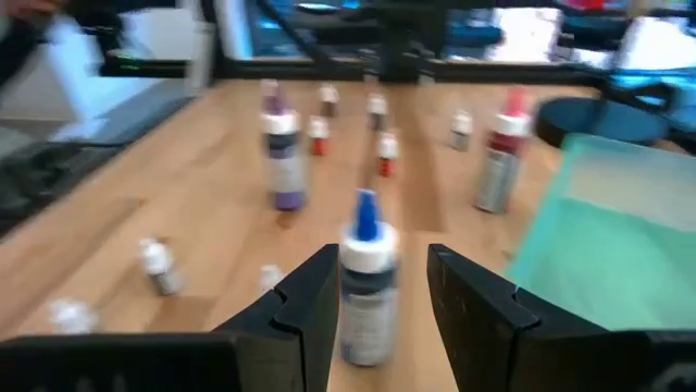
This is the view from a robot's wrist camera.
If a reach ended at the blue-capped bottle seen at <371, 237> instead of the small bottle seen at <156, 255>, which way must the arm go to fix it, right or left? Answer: left
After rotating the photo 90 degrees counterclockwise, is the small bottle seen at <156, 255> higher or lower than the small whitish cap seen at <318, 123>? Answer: lower
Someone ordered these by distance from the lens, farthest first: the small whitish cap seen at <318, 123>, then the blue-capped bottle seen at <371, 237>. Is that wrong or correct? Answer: correct
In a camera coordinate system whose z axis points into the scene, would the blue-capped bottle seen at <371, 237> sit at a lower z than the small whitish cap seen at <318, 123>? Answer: yes
